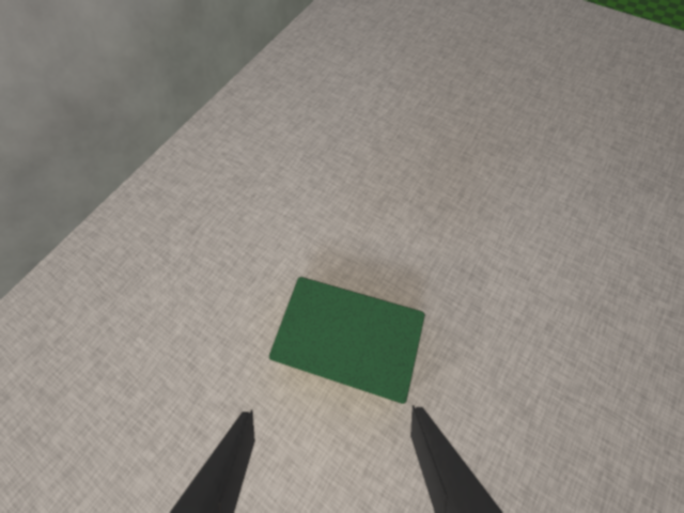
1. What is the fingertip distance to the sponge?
104 mm.
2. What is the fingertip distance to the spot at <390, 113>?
334 mm.
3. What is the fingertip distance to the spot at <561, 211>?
303 mm.
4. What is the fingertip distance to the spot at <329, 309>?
116 mm.
